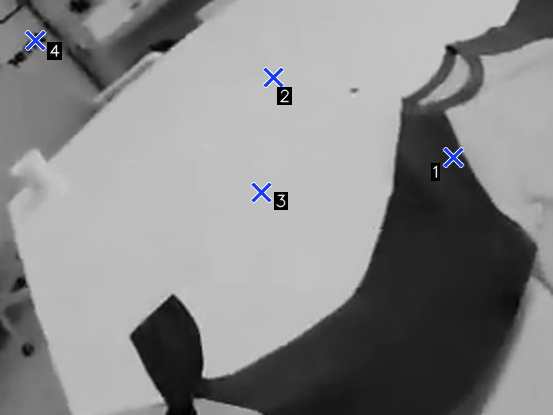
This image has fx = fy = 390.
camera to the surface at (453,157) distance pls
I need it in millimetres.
~331 mm.
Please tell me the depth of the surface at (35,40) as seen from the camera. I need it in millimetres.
~1876 mm.
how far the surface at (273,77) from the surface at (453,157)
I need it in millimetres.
~322 mm.
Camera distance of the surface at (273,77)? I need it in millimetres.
~565 mm.
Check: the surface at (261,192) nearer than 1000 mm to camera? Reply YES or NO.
YES.
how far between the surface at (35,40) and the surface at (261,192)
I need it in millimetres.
~2275 mm.
